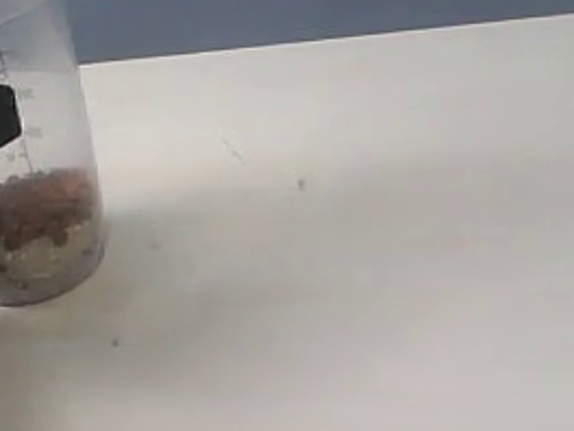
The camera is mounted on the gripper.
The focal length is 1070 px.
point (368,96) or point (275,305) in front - Point (275,305).
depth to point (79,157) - 44.0 centimetres.
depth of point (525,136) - 51.8 centimetres.
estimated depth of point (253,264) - 45.8 centimetres.
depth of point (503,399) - 37.4 centimetres.
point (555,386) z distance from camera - 37.7 centimetres.
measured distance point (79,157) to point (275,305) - 10.2 centimetres.
